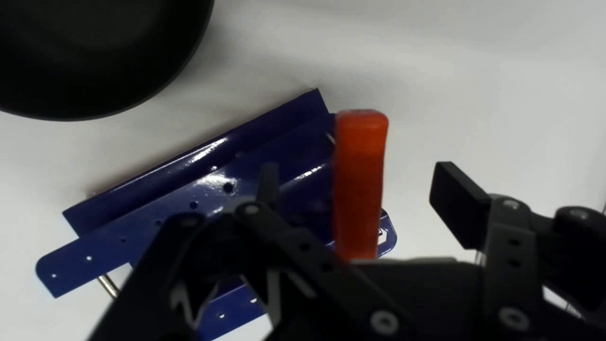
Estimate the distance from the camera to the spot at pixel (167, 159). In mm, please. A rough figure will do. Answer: 261
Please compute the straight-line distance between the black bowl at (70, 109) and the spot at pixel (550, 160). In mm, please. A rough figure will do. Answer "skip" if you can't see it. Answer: 349
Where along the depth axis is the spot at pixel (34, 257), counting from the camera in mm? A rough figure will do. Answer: 264
